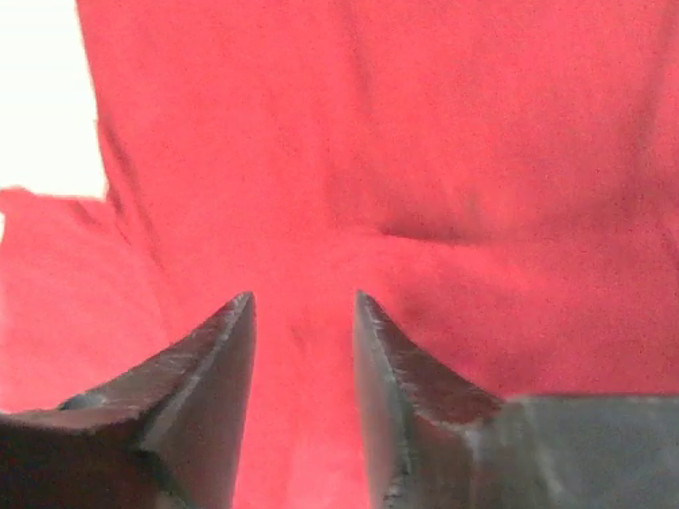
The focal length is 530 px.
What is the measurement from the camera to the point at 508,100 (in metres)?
0.17

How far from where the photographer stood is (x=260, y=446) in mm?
277

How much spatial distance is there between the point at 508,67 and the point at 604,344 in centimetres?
9.7

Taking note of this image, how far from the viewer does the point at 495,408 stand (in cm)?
7.3

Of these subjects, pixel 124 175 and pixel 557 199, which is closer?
pixel 557 199

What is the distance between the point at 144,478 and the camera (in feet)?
0.21

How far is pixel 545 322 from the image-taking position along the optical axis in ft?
0.61

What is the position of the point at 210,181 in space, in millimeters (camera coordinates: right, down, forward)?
(-57, -32, 230)

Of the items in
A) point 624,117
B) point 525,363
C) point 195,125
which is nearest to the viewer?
point 624,117

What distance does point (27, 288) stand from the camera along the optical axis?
317mm

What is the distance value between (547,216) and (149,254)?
7.31 inches

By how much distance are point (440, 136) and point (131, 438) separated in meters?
0.15

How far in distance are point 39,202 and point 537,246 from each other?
10.19 inches

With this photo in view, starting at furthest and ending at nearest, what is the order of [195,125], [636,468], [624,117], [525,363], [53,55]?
[53,55] → [195,125] → [525,363] → [624,117] → [636,468]

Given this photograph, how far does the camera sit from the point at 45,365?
1.118 feet

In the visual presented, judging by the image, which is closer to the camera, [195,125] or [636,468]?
[636,468]

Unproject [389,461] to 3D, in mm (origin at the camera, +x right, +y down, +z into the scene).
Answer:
(7, 30, 77)

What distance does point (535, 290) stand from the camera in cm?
18.4

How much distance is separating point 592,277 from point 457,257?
44 millimetres

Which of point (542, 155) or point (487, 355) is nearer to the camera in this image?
point (542, 155)

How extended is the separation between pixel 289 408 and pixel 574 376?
5.12 inches

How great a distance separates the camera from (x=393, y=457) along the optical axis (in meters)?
0.07

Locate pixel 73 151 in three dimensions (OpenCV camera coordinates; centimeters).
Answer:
(-13.8, -5.4, 26.6)
